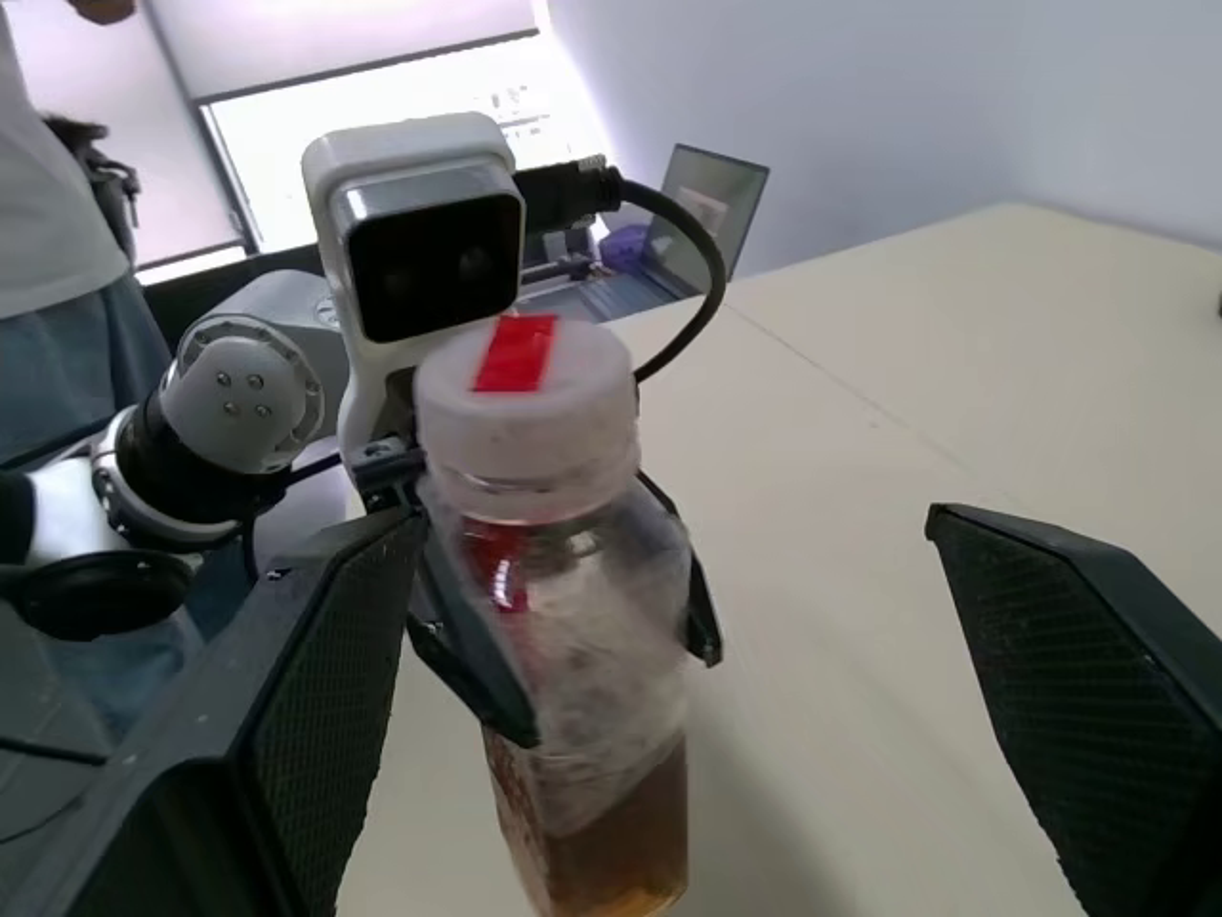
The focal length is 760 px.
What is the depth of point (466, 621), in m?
0.138
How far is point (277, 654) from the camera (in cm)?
6.5
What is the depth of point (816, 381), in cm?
55.6
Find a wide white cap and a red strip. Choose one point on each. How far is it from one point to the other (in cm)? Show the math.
Wide white cap: pixel (548, 453), depth ~ 11.7 cm
Red strip: pixel (520, 352), depth ~ 13.6 cm
Gap in the image plane ~ 2.0 cm
Depth gap = 13.6 - 11.7 = 1.9 cm
Straight-line distance = sqrt(gap in the image plane**2 + depth gap**2) = sqrt(2.0**2 + 1.9**2) = 2.8 cm
